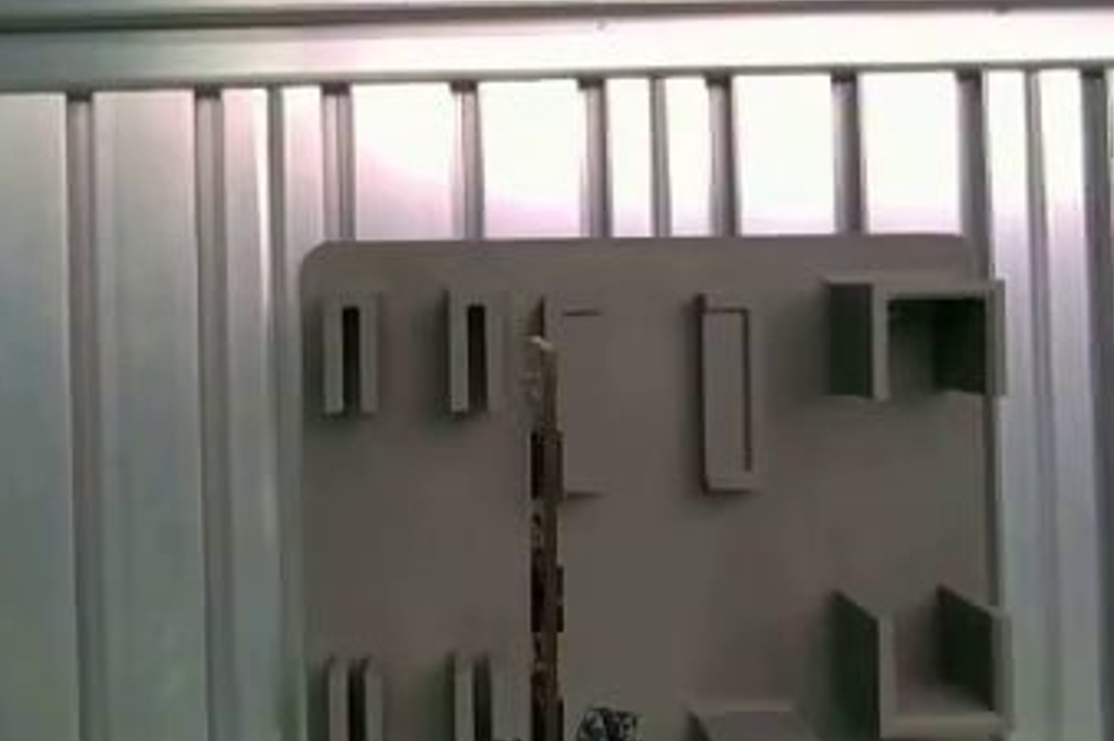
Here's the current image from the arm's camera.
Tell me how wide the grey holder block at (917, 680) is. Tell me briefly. Probably around 0.047 meters.
